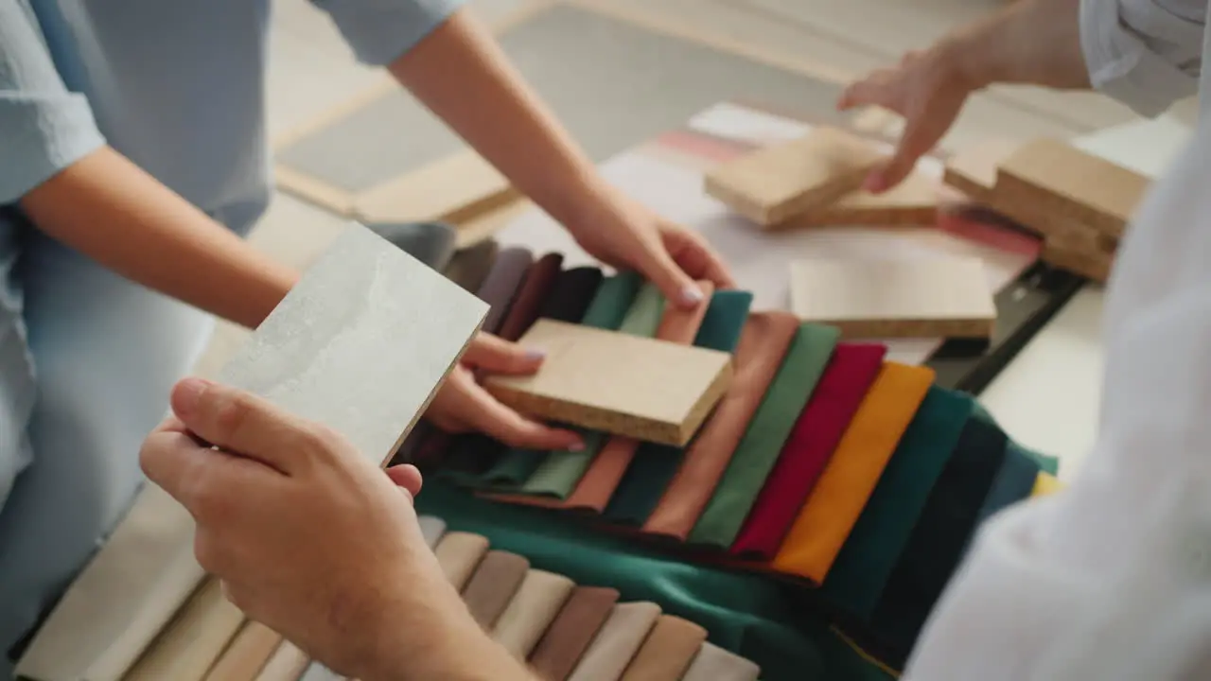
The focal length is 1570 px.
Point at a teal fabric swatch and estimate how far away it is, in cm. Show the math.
Location: (665, 456)
Edge pixels: (622, 524), (740, 291)
Apparent span = sqrt((740 - 622)^2 + (524 - 291)^2) = 261 px
Physical span: about 15.1 cm
Distance = focal length * physical span / apparent span = 1570 * 15.1 / 261 = 90.8 cm
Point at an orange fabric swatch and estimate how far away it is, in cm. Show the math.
Location: (621, 446)
Edge pixels: (565, 507), (712, 284)
Apparent span = sqrt((712 - 565)^2 + (507 - 284)^2) = 267 px
Physical span: about 15.5 cm
Distance = focal length * physical span / apparent span = 1570 * 15.5 / 267 = 91.1 cm
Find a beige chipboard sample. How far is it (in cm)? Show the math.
Location: (618, 382)
Edge pixels: (492, 377), (722, 392)
Apparent span = sqrt((722 - 492)^2 + (392 - 377)^2) = 230 px
Physical span: about 13.5 cm
Distance = focal length * physical span / apparent span = 1570 * 13.5 / 230 = 92.2 cm
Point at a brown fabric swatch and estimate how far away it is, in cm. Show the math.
Location: (726, 423)
Edge pixels: (667, 532), (783, 314)
Apparent span = sqrt((783 - 667)^2 + (532 - 314)^2) = 247 px
Physical span: about 14.4 cm
Distance = focal length * physical span / apparent span = 1570 * 14.4 / 247 = 91.5 cm
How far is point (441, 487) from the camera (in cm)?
93.7
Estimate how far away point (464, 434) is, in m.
0.931
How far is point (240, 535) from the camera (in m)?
0.679
